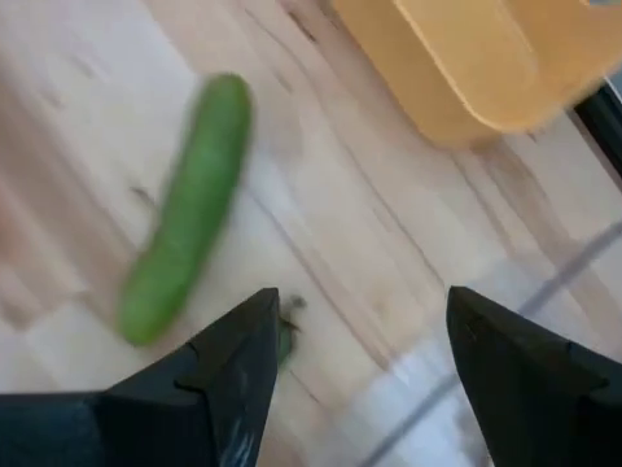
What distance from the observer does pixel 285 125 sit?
0.927ft

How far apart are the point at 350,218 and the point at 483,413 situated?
0.205 m

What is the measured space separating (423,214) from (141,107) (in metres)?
0.199

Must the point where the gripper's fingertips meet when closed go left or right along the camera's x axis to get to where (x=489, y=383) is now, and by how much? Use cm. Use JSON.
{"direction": "right", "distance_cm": 2.1}

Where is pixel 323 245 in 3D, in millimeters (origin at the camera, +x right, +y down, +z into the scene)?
(9, 8, 279)

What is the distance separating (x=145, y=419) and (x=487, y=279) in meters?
0.291

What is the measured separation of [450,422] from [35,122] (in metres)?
0.326

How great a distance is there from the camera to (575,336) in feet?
0.992

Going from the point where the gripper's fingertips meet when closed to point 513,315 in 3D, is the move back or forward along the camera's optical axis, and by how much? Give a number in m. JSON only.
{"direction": "back", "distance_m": 0.024}

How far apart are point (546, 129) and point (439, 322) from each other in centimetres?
17.2

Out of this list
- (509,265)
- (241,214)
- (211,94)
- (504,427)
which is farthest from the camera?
(509,265)

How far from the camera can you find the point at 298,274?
10.80 inches

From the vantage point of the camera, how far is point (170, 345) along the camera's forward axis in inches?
10.14

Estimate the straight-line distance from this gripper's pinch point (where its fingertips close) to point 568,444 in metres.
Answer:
0.056

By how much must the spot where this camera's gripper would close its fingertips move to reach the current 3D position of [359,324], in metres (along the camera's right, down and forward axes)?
(0.018, 0.041, 0.169)

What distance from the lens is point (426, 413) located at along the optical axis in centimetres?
27.7

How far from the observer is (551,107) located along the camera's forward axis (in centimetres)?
22.7

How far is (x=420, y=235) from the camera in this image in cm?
29.1

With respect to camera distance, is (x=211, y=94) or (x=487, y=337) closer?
(x=487, y=337)

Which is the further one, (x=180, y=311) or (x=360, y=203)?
(x=360, y=203)

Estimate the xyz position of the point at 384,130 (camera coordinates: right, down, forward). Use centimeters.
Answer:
(5.2, -7.3, 29.4)

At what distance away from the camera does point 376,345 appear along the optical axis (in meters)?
0.278

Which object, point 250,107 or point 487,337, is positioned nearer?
point 487,337

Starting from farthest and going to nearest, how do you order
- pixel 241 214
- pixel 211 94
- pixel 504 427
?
1. pixel 241 214
2. pixel 211 94
3. pixel 504 427

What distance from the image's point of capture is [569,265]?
307 mm

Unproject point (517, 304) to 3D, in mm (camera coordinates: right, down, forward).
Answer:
(150, 51, 297)

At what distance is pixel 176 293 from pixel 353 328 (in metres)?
0.115
